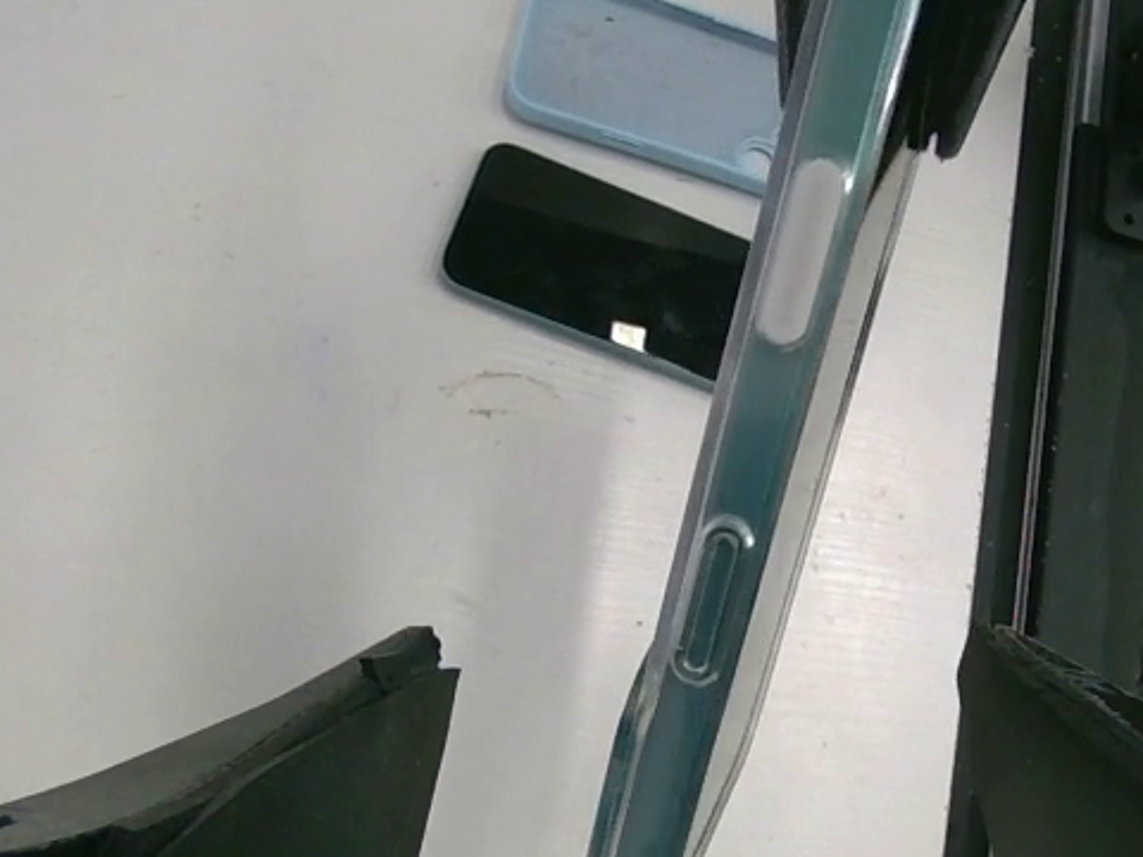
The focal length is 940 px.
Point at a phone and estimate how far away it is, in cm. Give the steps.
Position in the image: (556, 246)
Endpoints: (572, 333), (629, 194)
Apparent size = sqrt((629 - 572)**2 + (333 - 194)**2) = 150 px
True size ~ 6.8 cm
Distance = focal length * true size / apparent size = 940 * 6.8 / 150 = 42.6 cm
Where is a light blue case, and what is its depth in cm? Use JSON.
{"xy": [629, 72], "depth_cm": 41.8}
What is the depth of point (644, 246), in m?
0.410
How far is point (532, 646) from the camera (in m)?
0.386
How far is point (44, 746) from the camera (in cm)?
33.7
